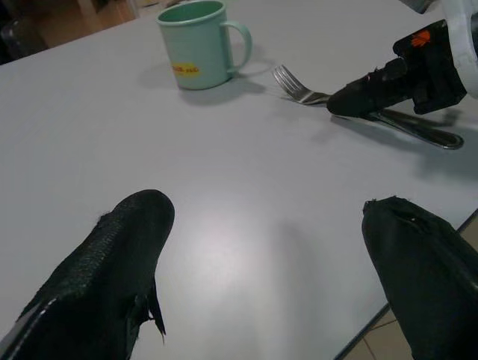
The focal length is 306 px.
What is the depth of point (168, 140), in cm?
29.9
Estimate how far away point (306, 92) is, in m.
0.319
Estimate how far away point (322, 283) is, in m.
0.174
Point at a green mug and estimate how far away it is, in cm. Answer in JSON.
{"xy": [200, 43], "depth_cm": 32.2}
